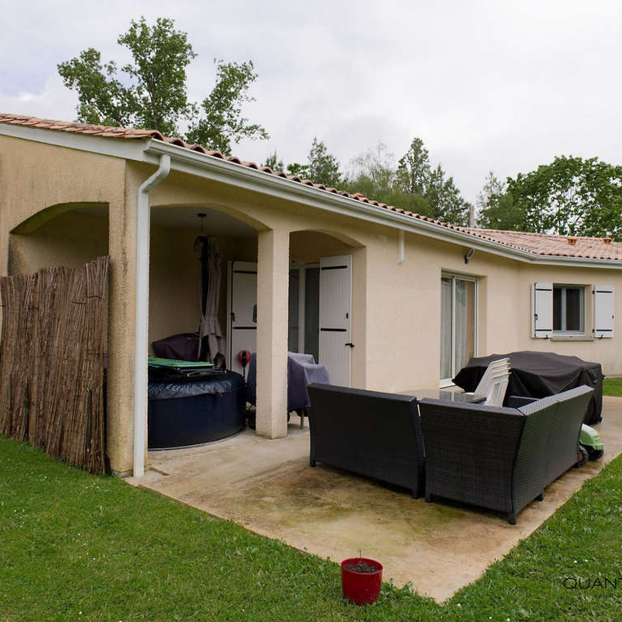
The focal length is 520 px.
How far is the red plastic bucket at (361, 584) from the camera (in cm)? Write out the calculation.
Edge pixels: (361, 557), (361, 605)
Physical size ≈ 21.6 cm
Apparent size = 605 − 557 = 48 px
Distance from the camera = focal length × physical size / apparent size = 520 × 21.6 / 48 = 234.0 cm
